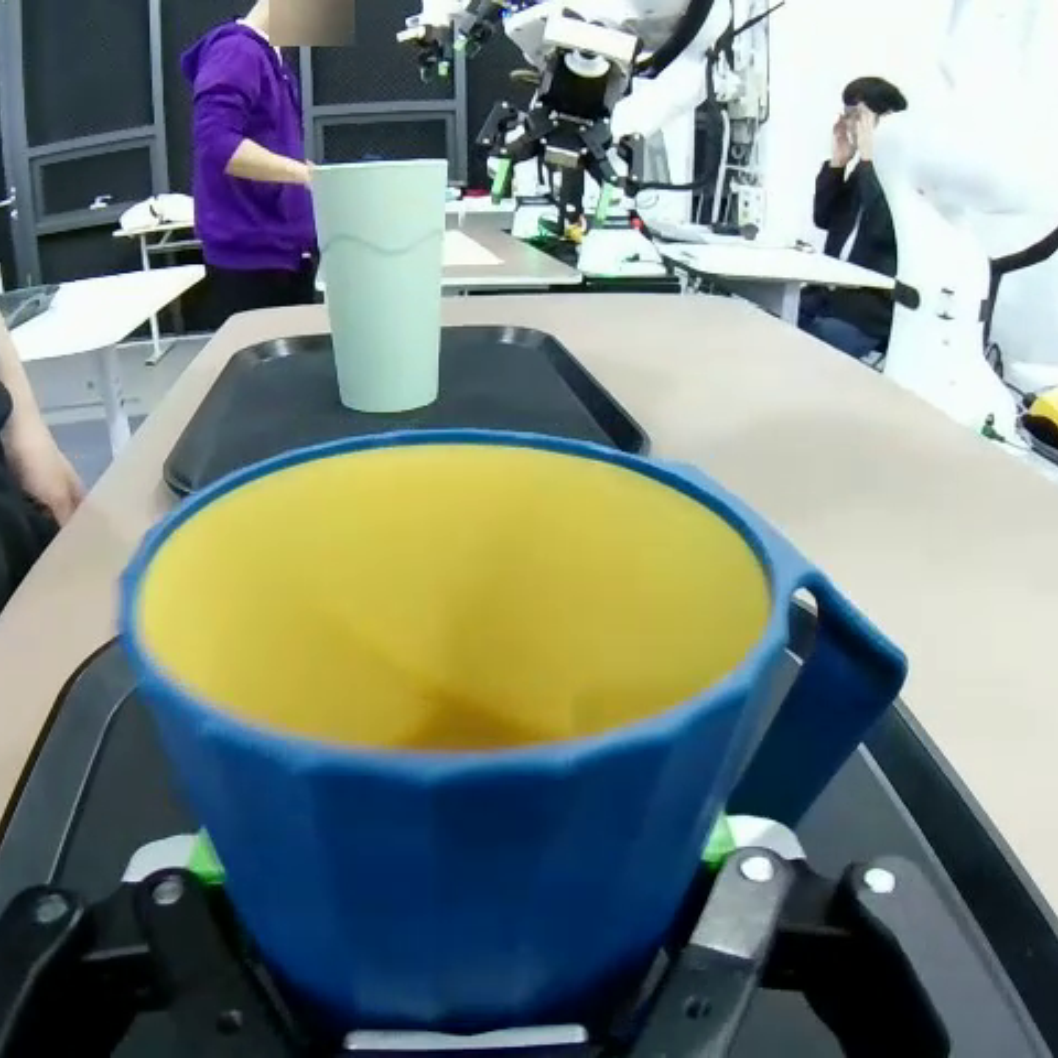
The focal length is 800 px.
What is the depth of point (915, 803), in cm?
19.1
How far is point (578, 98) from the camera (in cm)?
63.3
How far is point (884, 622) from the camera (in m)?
0.281
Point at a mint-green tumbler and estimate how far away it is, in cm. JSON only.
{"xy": [378, 208], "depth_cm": 43.7}
